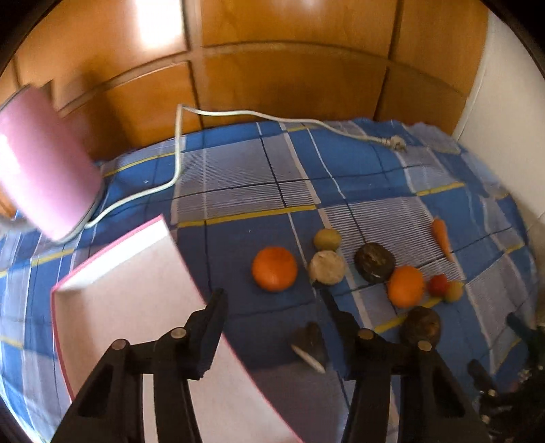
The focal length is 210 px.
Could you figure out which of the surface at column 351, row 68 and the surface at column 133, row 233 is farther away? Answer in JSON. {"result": "surface at column 351, row 68"}
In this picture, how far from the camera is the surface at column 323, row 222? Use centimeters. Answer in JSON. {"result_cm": 23.5}
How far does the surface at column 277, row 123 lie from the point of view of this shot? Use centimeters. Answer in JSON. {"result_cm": 32.4}
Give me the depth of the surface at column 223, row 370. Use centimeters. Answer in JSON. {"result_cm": 14.3}
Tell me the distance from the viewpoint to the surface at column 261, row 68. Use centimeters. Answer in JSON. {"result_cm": 27.6}
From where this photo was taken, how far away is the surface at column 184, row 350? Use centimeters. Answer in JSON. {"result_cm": 6.8}
